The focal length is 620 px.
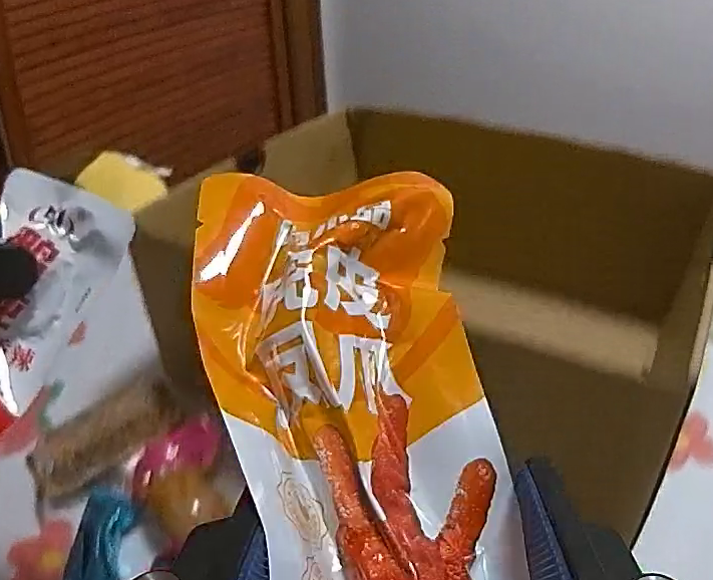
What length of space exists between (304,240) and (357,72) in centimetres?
242.0

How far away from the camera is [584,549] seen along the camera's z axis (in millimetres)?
81

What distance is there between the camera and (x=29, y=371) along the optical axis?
0.619 feet

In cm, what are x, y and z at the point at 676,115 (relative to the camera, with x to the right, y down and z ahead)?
(107.1, -60.1, 183.1)

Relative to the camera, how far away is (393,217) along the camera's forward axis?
14.8cm

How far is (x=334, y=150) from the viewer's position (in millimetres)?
489

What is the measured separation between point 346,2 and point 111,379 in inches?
86.55

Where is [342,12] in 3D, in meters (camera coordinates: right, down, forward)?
(-0.070, -1.103, 2.287)

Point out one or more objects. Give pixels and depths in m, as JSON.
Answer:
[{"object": "orange snack packet", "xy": [361, 451], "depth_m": 0.111}]

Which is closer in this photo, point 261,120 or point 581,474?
point 581,474

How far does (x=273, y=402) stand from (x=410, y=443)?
27 mm

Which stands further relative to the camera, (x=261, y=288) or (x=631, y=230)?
(x=631, y=230)

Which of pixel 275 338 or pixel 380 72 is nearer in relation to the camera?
pixel 275 338

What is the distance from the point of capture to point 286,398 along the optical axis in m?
0.12

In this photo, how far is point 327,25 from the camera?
234.7 centimetres

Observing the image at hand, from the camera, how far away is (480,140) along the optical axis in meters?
0.45

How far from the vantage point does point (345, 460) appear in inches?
4.34

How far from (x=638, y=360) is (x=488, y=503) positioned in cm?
32.7
